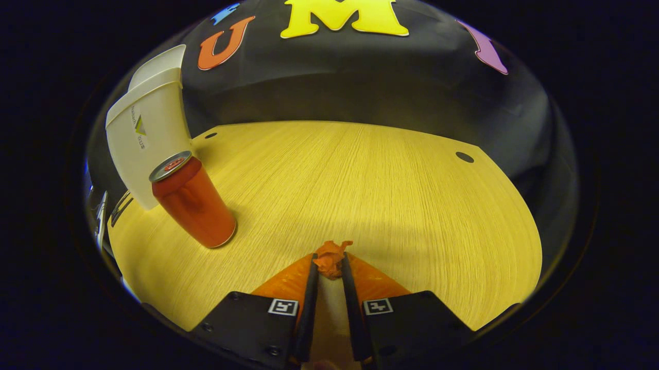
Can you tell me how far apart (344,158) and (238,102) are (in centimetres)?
48.7

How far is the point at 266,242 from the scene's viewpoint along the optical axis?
165mm

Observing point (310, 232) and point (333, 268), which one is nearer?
point (333, 268)

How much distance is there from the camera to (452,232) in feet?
0.54

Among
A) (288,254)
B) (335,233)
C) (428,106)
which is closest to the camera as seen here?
(288,254)

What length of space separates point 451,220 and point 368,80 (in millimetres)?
415

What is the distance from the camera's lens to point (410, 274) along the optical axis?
0.13 metres

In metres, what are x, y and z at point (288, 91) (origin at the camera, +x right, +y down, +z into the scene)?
(-0.130, -0.340, 0.402)

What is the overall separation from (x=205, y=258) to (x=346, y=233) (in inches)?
6.97

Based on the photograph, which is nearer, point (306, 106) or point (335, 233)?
point (335, 233)

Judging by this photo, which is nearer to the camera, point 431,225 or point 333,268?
point 333,268

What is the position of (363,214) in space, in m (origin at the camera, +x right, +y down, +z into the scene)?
(0.039, 0.034, 0.197)

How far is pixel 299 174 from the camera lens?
261 mm

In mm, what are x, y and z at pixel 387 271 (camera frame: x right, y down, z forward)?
(56, 92, 138)

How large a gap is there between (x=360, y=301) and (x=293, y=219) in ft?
0.46

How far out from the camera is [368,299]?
0.07 m

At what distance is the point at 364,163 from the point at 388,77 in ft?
0.97

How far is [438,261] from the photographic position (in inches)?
5.41

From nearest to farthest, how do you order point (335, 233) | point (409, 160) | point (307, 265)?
point (307, 265) → point (335, 233) → point (409, 160)

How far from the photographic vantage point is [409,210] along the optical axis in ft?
0.65

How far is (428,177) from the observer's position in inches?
9.97

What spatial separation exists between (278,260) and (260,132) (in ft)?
1.39

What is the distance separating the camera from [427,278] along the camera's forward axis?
4.89 inches
